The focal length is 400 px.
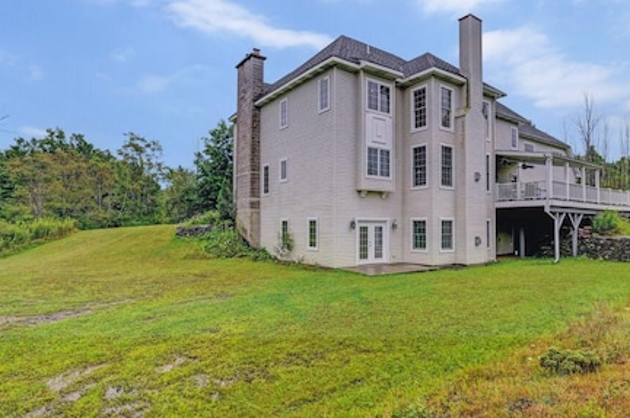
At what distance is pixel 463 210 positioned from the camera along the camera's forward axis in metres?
16.1

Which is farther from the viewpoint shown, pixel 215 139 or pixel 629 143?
pixel 629 143

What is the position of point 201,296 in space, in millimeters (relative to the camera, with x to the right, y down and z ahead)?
(-2812, 2265, 10266)

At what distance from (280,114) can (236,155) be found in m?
4.01

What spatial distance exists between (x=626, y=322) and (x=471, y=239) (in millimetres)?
10851

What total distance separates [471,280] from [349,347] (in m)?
7.25

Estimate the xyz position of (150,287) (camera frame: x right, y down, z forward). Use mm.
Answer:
(-4648, 2324, 11823)

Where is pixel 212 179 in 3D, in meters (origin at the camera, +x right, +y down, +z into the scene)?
(-6.77, -1.83, 27.90)

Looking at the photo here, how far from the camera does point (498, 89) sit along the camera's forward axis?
61.2 ft

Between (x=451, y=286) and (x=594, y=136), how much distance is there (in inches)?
1650

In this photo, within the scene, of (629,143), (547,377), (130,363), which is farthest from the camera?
(629,143)

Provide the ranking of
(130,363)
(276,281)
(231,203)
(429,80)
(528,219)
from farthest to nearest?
(231,203) > (528,219) > (429,80) > (276,281) > (130,363)

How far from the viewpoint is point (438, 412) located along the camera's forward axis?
11.1ft

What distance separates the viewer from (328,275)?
1374 centimetres

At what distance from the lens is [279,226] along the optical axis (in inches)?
745

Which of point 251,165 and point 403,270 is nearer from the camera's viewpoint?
point 403,270

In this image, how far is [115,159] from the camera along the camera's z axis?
4544 centimetres

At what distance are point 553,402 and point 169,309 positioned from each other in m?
7.57

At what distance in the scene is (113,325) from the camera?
7.41m

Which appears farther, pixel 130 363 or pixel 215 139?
pixel 215 139

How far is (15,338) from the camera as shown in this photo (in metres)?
6.68

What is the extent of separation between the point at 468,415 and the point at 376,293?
6.69 meters

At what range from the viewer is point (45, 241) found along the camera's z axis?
27783 mm
